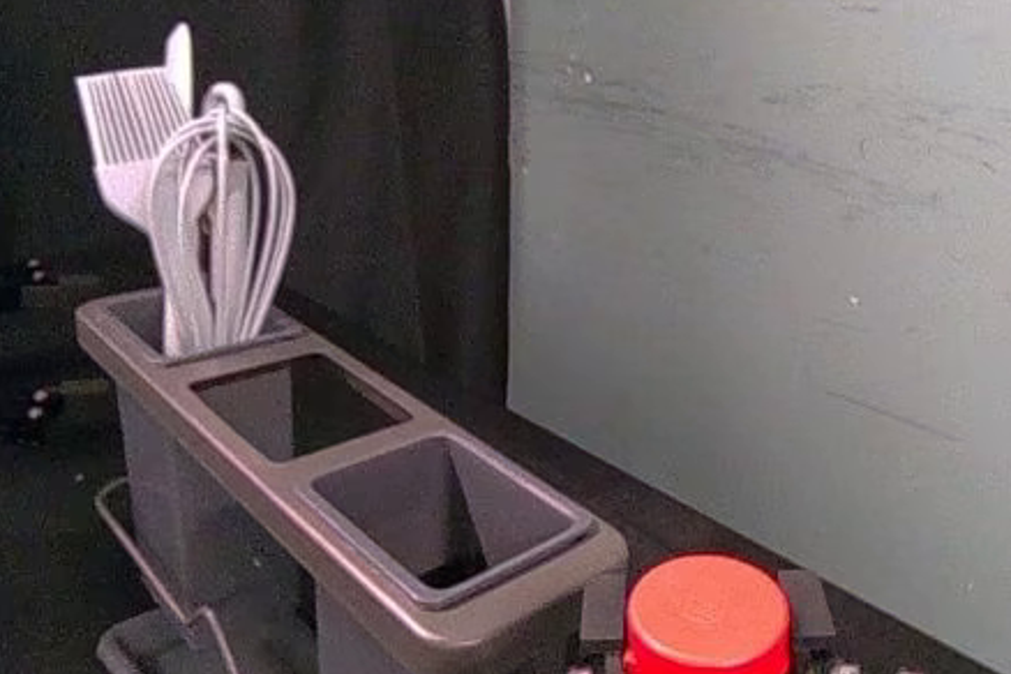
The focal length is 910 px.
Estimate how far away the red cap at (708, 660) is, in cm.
13.5
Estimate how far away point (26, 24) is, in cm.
74.3
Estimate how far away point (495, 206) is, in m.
0.991
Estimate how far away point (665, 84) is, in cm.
84.8
